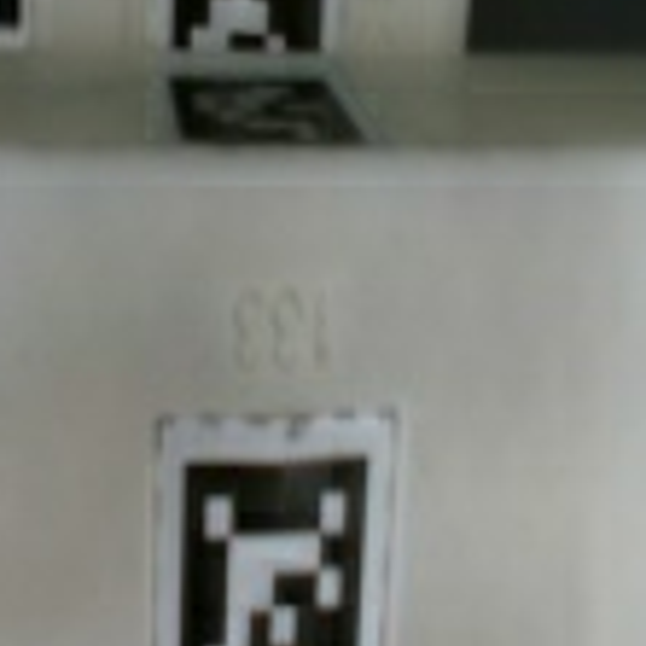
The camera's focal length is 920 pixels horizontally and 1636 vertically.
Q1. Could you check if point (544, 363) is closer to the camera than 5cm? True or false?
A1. False

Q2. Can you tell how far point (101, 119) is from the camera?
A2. About 9.2cm

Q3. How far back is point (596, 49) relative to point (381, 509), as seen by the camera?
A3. About 17.9cm

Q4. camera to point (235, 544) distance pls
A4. About 9.4cm

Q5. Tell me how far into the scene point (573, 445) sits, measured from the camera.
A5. About 10.1cm

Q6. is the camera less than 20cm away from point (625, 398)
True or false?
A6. True

